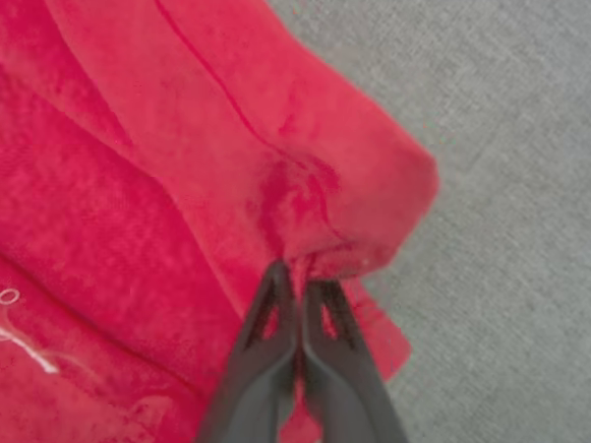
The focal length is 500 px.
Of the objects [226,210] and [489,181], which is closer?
[226,210]

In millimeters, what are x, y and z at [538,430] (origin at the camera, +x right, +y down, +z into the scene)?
(81, 70, 164)

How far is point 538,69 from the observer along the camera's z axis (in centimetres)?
17.5

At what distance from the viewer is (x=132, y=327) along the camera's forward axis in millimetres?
148

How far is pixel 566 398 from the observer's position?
0.17 meters

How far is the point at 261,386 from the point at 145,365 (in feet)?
0.28

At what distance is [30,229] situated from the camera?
148 mm

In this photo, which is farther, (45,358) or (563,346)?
(563,346)

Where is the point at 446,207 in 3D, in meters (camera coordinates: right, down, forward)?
(0.049, -0.005, 0.165)

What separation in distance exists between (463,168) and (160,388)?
0.12 m

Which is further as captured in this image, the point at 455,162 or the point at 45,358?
the point at 455,162

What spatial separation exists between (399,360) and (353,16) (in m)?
0.11

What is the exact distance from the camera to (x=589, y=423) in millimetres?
166

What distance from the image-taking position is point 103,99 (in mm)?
150

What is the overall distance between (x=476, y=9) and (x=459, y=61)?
0.02 metres

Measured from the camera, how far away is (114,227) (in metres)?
0.15

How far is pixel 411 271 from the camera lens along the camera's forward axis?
6.38 inches

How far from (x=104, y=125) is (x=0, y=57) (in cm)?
3.9

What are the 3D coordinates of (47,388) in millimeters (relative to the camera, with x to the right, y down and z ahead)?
(-71, 48, 140)

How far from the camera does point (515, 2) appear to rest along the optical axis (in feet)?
0.58

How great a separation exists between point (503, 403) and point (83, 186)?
0.15 m
